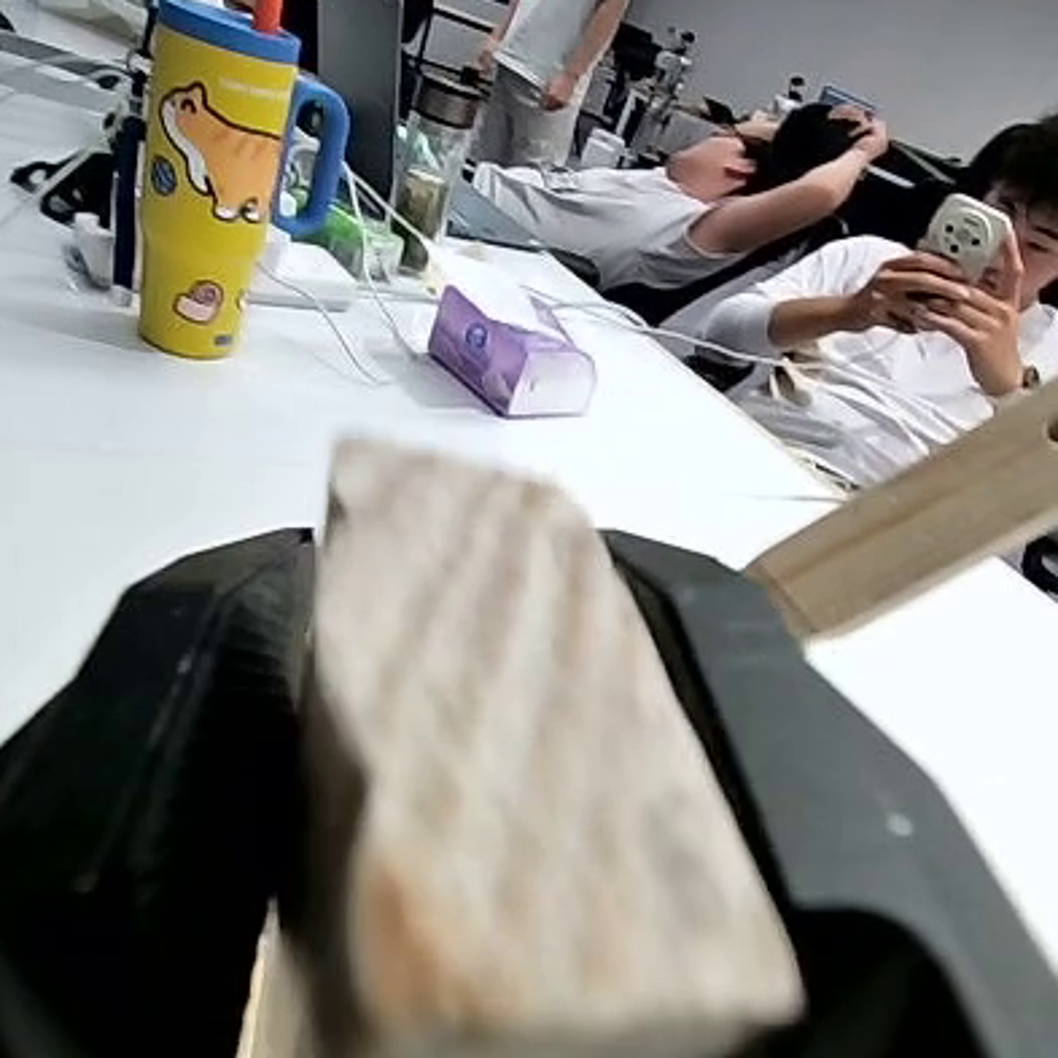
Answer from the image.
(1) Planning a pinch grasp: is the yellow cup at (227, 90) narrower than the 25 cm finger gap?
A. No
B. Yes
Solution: B
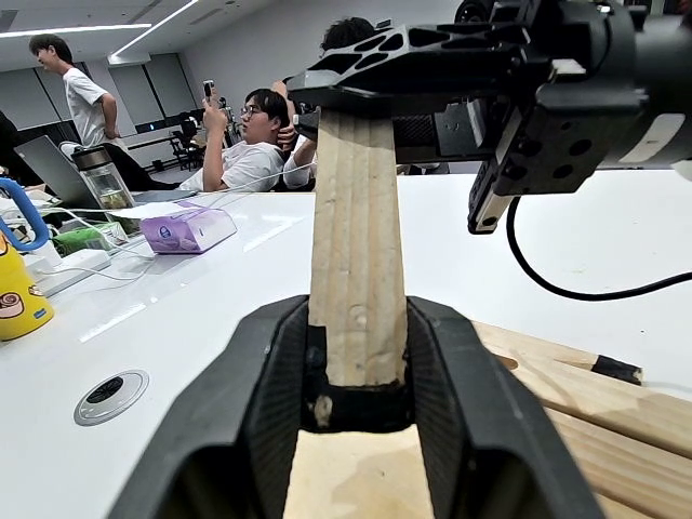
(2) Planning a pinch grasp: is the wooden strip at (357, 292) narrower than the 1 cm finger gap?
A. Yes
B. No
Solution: B
